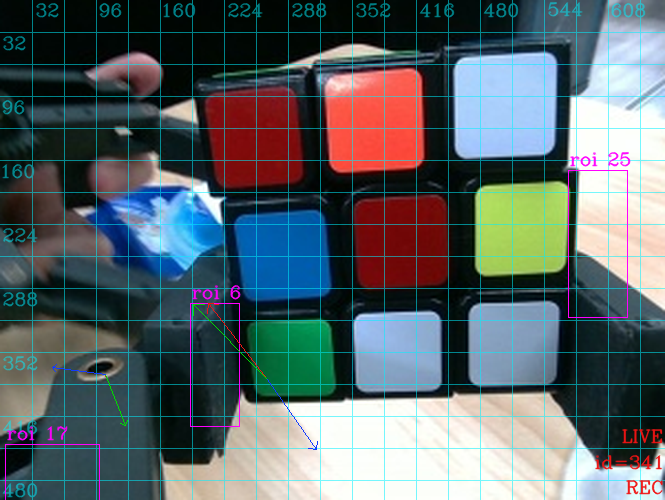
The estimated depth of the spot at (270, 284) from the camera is 82mm.
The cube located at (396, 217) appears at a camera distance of 78mm.
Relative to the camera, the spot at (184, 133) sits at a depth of 205mm.
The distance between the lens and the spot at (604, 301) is 74mm.
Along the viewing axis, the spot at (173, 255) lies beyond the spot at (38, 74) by 102mm.
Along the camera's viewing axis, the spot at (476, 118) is 73mm out.
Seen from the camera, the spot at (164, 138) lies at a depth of 207mm.
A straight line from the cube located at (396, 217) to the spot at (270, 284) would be 24mm long.
